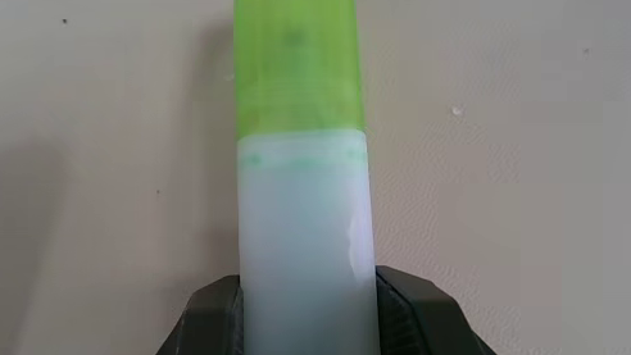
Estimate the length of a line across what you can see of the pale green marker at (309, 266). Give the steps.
Physical span ≈ 2.3 cm
Edge pixels: (242, 270), (374, 263)
Apparent span = sqrt((374 - 242)^2 + (270 - 263)^2) = 132 px
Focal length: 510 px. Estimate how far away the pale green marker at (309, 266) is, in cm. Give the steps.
Distance = focal length * physical span / apparent span = 510 * 2.3 / 132 = 8.9 cm
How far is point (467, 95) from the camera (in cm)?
11.2
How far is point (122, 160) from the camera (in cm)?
11.8
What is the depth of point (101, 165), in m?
0.12
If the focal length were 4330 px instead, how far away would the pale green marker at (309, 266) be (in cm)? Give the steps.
Distance = focal length * physical span / apparent span = 4330 * 2.3 / 132 = 75.4 cm
